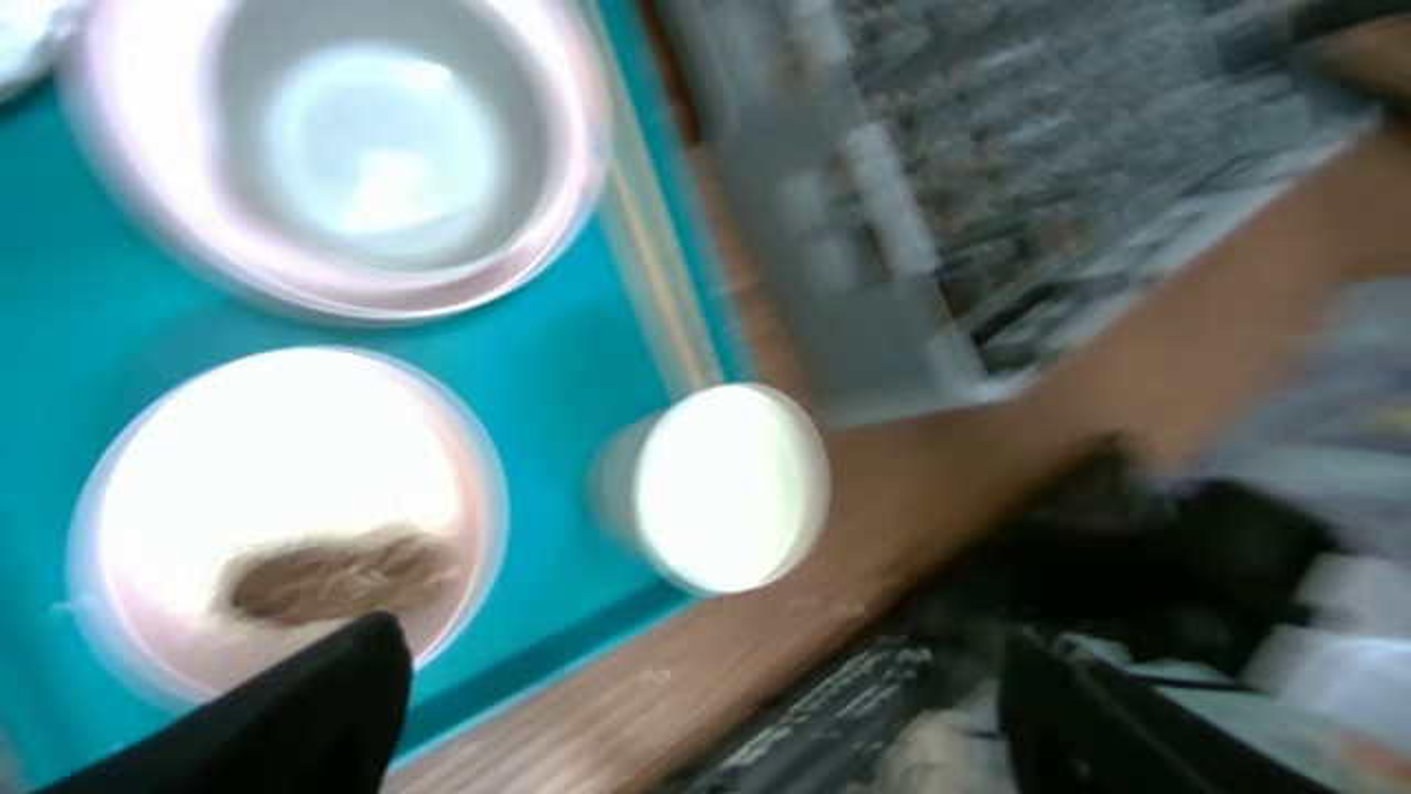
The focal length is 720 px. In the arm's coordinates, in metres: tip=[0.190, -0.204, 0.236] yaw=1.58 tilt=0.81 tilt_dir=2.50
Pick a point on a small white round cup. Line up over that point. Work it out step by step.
Small white round cup: pixel (713, 486)
Where the gripper would land: (402, 555)
Offset right in the picture ≈ 0.110 m
Offset up in the picture ≈ 0.029 m
Picture right, in the arm's axes = (cos(yaw), sin(yaw)) = (cos(1.58), sin(1.58)) = (-0.009, 1.000)
Picture up, in the arm's axes = (-sin(yaw), cos(yaw)) = (-1.000, -0.009)
Move = offset right * picture right + offset up * picture up = 0.110 * (-0.009, 1.000) + 0.029 * (-1.000, -0.009) = (-0.030, 0.110) m
Target = tip + move = (0.190, -0.204) + (-0.030, 0.110) = (0.160, -0.094) m
Length of the move = sqrt((-0.030)^2 + 0.110^2) = 0.114 m
Lined up already (within 0.02 m)? 0.114 >= 0.02, so no
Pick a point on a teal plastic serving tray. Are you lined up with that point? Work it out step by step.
Teal plastic serving tray: pixel (576, 356)
Where the gripper would land: (402, 555)
Offset right in the picture ≈ 0.076 m
Offset up in the picture ≈ 0.092 m
Picture right, in the arm's axes = (cos(yaw), sin(yaw)) = (cos(1.58), sin(1.58)) = (-0.009, 1.000)
Picture up, in the arm's axes = (-sin(yaw), cos(yaw)) = (-1.000, -0.009)
Move = offset right * picture right + offset up * picture up = 0.076 * (-0.009, 1.000) + 0.092 * (-1.000, -0.009) = (-0.093, 0.075) m
Target = tip + move = (0.190, -0.204) + (-0.093, 0.075) = (0.097, -0.129) m
Length of the move = sqrt((-0.093)^2 + 0.075^2) = 0.119 m
Lined up (within 0.02 m)? 0.119 >= 0.02, so no
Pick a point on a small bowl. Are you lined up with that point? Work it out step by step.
Small bowl: pixel (356, 142)
Where the gripper would land: (402, 555)
Offset right in the picture ≈ -0.029 m
Offset up in the picture ≈ 0.169 m
Picture right, in the arm's axes = (cos(yaw), sin(yaw)) = (cos(1.58), sin(1.58)) = (-0.009, 1.000)
Picture up, in the arm's axes = (-sin(yaw), cos(yaw)) = (-1.000, -0.009)
Move = offset right * picture right + offset up * picture up = -0.029 * (-0.009, 1.000) + 0.169 * (-1.000, -0.009) = (-0.169, -0.031) m
Target = tip + move = (0.190, -0.204) + (-0.169, -0.031) = (0.021, -0.235) m
Length of the move = sqrt((-0.169)^2 + (-0.031)^2) = 0.172 m
Lined up (within 0.02 m)? 0.172 >= 0.02, so no
